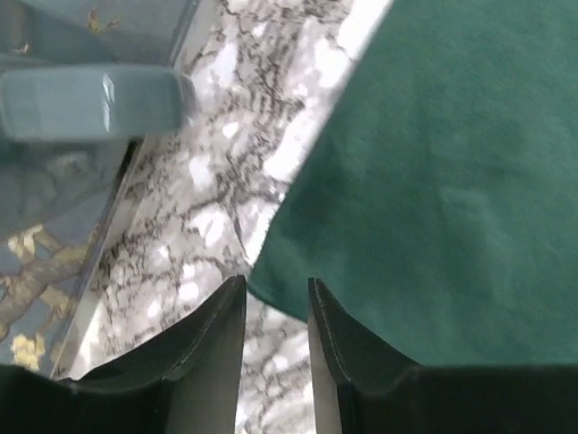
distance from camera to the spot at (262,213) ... 199 mm.
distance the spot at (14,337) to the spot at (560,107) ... 277 mm.
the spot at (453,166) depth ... 179 mm.
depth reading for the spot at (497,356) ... 194 mm.
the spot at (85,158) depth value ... 144 mm.
